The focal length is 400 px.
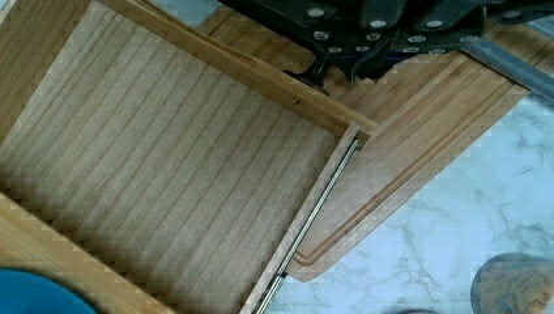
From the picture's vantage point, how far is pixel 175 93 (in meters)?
0.441

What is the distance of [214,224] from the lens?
1.379ft

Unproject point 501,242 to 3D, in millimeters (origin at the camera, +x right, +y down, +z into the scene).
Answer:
(221, 91, 411)

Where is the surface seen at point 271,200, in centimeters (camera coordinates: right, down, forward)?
(-1.3, 5.0, 41.9)

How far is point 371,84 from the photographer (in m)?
0.431

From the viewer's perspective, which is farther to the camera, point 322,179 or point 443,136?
point 443,136

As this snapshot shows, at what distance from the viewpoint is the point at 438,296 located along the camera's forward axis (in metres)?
0.410

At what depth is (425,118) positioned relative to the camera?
16.63 inches

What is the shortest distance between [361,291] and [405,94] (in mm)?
210

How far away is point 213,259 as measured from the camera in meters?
0.416

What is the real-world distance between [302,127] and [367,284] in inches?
6.93

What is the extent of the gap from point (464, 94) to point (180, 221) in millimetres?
324

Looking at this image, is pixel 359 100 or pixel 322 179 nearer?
pixel 322 179

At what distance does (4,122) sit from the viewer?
0.439 metres

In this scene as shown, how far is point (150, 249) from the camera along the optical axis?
423 millimetres

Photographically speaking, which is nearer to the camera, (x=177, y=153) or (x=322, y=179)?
(x=322, y=179)

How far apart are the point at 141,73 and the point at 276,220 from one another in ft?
0.720

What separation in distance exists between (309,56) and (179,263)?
25.8 cm

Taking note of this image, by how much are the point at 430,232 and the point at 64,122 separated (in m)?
0.412

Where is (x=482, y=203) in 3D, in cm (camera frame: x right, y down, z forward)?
(20.5, 5.2, 41.7)

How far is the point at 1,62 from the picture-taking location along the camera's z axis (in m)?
0.399
